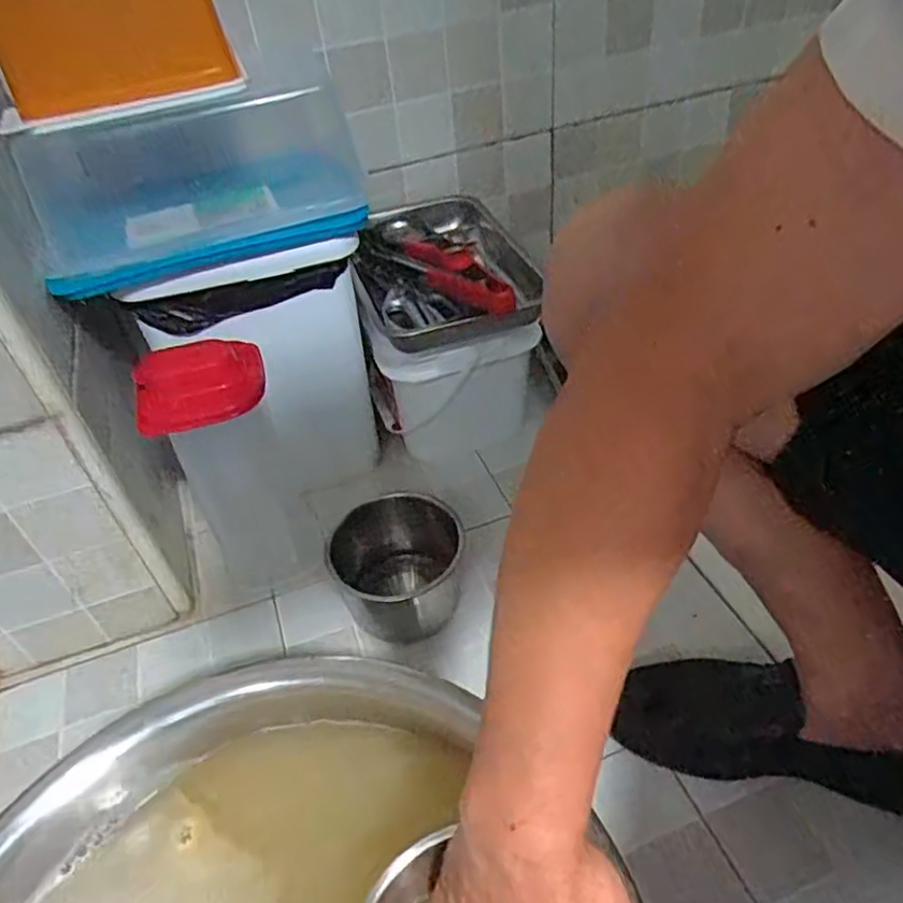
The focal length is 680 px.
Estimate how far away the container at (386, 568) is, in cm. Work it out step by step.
Endpoints: (396, 492), (396, 644)
True size ≈ 16.2 cm
Apparent size = 644 - 492 = 152 px
Distance from the camera = focal length * true size / apparent size = 680 * 16.2 / 152 = 72.5 cm
